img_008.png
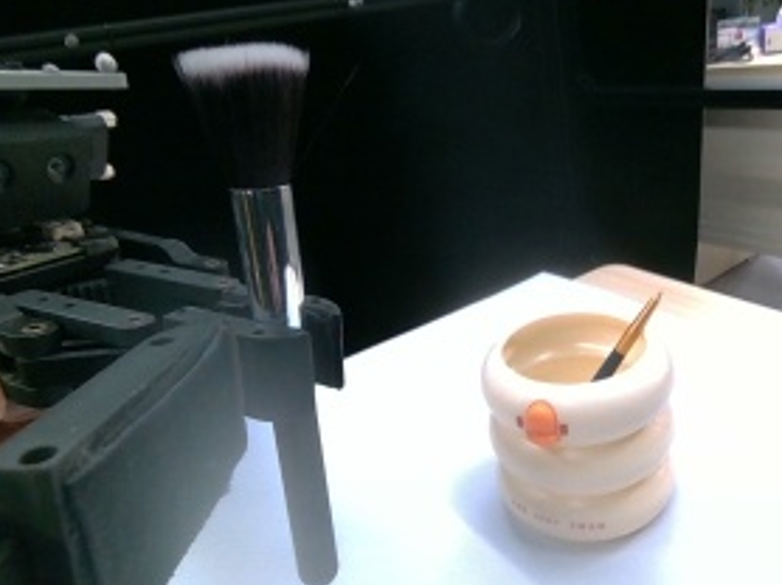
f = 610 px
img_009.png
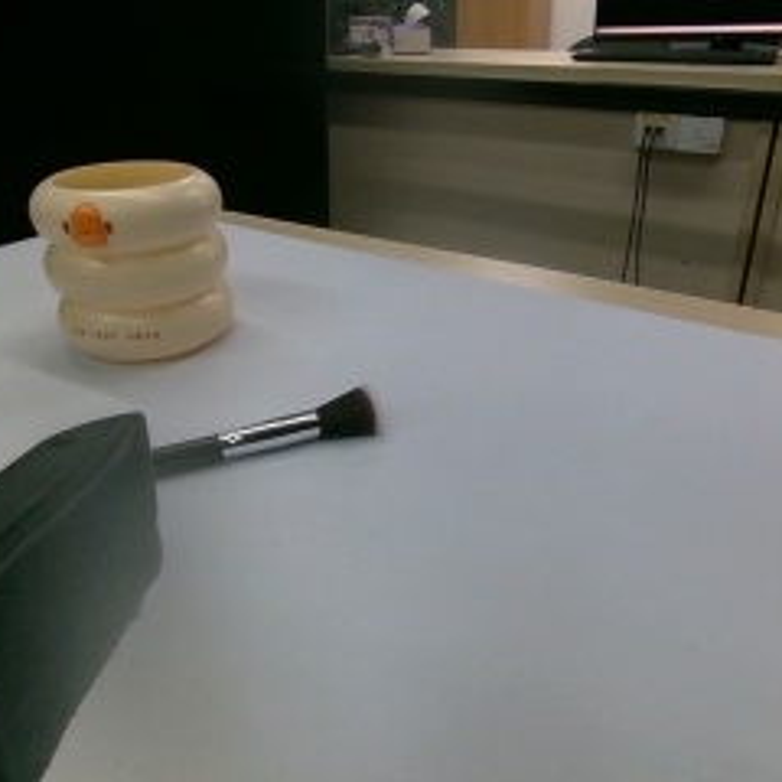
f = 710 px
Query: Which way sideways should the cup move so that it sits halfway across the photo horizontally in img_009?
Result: right
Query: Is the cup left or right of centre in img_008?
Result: right
